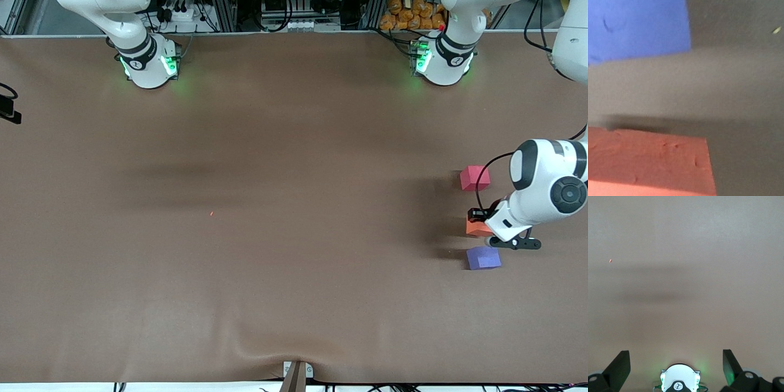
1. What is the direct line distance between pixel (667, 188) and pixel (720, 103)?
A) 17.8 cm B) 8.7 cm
B
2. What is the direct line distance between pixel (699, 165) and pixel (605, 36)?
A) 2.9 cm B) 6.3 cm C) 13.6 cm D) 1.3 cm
B
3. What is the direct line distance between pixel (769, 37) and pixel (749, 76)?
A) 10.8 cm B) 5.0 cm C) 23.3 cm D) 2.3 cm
D
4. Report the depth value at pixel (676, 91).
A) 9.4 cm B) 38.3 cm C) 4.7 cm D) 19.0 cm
D
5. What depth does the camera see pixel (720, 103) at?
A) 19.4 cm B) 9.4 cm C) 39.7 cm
A
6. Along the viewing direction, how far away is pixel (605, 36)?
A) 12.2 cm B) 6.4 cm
A
